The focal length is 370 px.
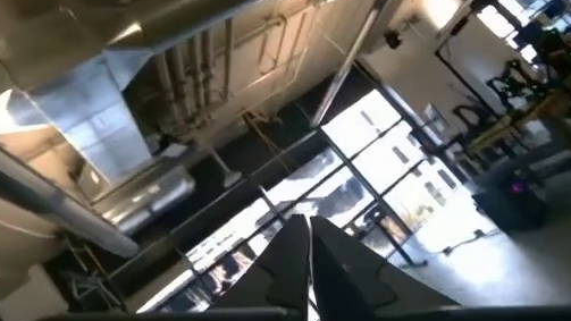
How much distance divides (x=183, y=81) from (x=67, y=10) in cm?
147.4

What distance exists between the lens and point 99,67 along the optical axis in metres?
2.059

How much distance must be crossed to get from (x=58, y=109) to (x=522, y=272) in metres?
3.424

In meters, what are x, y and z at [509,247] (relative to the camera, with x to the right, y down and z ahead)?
(2.021, 0.791, 3.332)

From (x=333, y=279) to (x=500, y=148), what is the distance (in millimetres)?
4176

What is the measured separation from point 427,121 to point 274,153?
202.6 centimetres

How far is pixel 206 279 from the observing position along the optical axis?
472.2 centimetres

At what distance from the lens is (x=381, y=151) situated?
4.803 meters

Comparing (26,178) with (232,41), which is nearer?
(26,178)

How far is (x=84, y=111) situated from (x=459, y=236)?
13.310 ft

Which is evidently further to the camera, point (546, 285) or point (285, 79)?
point (285, 79)

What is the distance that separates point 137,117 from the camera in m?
3.516

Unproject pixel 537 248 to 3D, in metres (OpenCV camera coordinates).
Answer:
(2.037, 0.717, 2.979)

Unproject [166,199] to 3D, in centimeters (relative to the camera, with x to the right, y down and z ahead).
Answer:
(-159.5, 51.7, 492.5)

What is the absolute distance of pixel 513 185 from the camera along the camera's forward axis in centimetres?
356.1

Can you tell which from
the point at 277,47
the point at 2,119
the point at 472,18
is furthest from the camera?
the point at 472,18

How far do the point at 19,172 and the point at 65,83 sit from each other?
1.766ft

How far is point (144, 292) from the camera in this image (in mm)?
4727

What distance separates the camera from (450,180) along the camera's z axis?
14.784 feet

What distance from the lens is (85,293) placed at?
7.030 ft

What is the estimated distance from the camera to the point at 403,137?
4.773 metres

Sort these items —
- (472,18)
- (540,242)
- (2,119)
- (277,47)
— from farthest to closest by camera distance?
1. (472,18)
2. (277,47)
3. (540,242)
4. (2,119)

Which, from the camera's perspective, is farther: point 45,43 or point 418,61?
point 418,61
